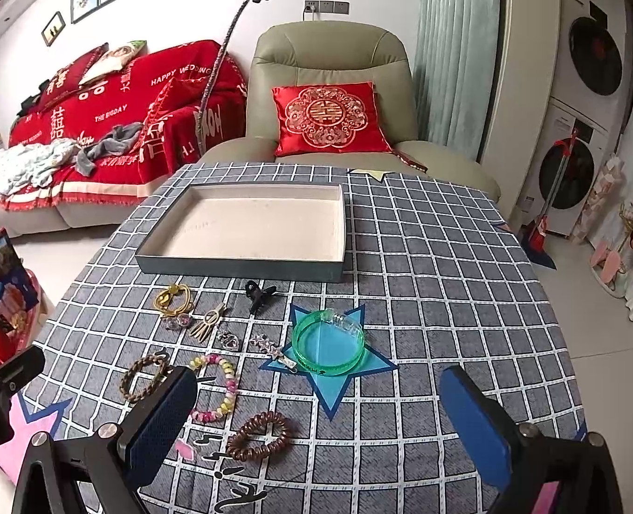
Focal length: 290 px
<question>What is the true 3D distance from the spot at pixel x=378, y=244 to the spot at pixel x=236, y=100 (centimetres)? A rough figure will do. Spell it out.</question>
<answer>one hundred forty centimetres</answer>
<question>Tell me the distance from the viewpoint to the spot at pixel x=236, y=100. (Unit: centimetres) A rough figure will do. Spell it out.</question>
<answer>one hundred thirty-nine centimetres</answer>
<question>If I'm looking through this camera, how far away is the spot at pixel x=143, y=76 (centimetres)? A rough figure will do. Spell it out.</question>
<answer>one hundred twenty-eight centimetres</answer>
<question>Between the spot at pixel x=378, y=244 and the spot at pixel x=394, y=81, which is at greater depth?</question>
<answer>the spot at pixel x=394, y=81</answer>
